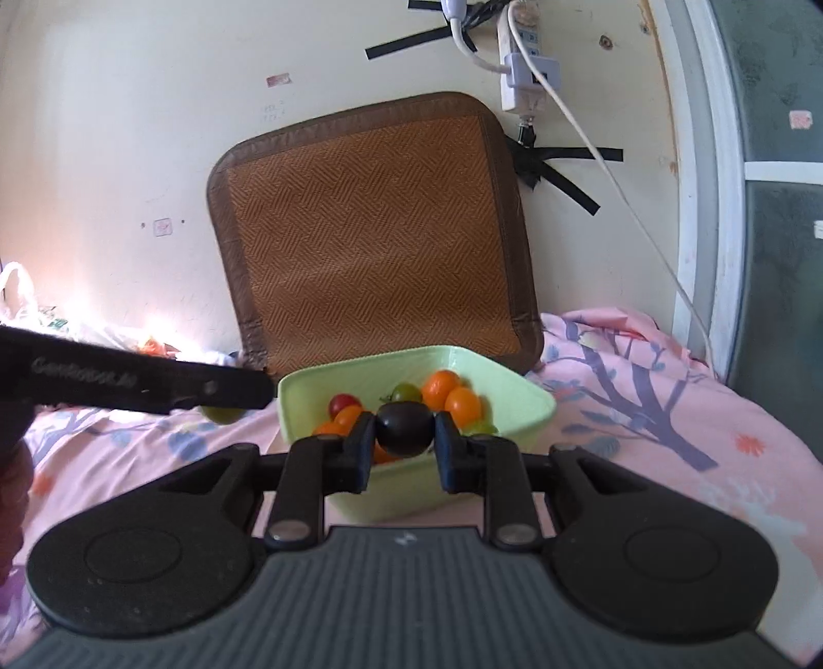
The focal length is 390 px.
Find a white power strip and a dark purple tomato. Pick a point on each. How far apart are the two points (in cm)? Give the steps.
White power strip: pixel (514, 101), depth ≈ 37.4 cm
Dark purple tomato: pixel (404, 428), depth ≈ 13.2 cm
Offset in the image plane ≈ 32.6 cm
Depth offset = 37.4 - 13.2 = 24.2 cm
Total distance = √(offset in the image plane² + depth offset²) = √(32.6² + 24.2²) = 40.6 cm
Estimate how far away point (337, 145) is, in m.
0.42
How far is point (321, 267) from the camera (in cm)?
46.1
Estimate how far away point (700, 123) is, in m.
0.35
